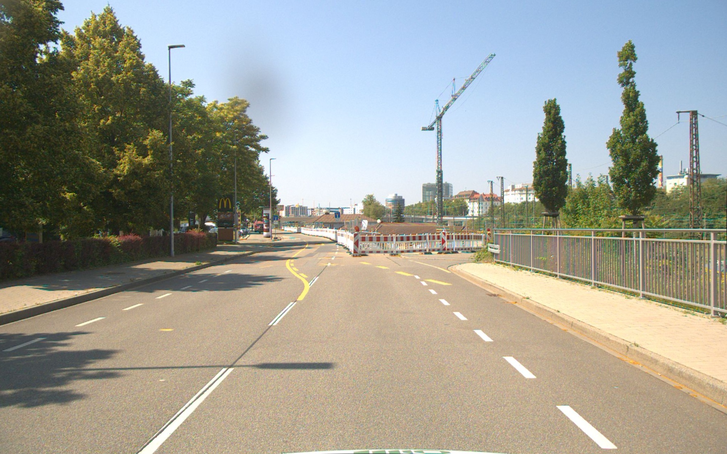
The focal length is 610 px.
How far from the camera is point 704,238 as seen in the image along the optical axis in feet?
32.0

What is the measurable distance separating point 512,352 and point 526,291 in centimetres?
603

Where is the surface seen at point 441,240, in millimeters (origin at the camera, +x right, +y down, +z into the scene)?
(4050, 903, 34262)

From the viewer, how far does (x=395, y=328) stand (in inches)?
371

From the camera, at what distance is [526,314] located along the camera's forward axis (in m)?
10.9

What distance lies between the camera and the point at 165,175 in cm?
2996

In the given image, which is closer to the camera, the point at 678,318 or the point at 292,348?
the point at 292,348

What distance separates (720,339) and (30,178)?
1752cm

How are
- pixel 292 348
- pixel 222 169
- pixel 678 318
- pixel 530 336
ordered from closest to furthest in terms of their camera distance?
pixel 292 348 < pixel 530 336 < pixel 678 318 < pixel 222 169

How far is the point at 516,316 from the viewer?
10.8 m

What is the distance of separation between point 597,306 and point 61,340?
8652mm

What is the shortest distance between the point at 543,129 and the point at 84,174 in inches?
673

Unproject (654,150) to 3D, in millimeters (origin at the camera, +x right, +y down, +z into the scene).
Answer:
(7778, -1894, 16670)

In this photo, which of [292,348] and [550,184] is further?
[550,184]

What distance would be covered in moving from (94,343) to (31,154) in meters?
11.4

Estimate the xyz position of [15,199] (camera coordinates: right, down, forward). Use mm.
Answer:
(-10364, -678, 17910)

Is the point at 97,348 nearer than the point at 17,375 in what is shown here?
No

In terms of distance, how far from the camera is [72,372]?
6.75 m

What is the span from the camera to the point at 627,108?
16735 mm

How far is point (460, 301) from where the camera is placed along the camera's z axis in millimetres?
12776

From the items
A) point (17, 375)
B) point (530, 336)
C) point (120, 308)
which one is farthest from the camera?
point (120, 308)

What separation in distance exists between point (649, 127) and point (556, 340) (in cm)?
1046

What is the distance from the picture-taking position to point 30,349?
8.04 meters
